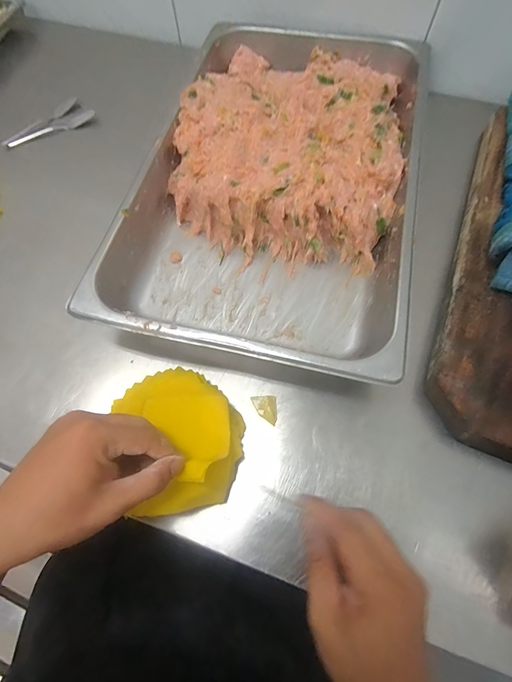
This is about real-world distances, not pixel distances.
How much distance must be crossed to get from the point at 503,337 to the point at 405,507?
0.617 ft

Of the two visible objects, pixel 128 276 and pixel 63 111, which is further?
pixel 63 111

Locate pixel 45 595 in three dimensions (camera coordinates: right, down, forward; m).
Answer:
(-0.242, 0.294, 0.403)

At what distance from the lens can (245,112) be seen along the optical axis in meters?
0.426

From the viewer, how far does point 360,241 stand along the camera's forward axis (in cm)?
39.0

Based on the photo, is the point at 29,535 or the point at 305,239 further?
the point at 305,239

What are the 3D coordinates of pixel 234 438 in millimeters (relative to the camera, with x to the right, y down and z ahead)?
(-19, 89, 318)

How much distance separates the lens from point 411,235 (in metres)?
0.357

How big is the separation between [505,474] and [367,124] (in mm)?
422

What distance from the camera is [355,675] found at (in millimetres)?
202

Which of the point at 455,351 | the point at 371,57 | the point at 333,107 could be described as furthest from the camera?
the point at 371,57

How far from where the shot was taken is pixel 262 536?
31.3 centimetres

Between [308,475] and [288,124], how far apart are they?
40.5 cm

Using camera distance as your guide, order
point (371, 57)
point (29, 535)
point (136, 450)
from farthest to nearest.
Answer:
point (371, 57) → point (136, 450) → point (29, 535)

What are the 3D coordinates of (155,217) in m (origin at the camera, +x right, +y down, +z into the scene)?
(-0.123, -0.152, 0.428)

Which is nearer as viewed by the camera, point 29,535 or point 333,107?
point 29,535

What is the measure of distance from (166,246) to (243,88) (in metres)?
0.225

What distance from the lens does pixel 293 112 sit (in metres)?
0.434

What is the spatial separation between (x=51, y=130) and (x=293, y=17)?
531 millimetres

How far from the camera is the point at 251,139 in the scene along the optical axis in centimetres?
41.5

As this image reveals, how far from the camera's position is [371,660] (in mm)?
198

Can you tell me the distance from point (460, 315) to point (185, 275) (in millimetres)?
303

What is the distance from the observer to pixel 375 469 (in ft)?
1.079
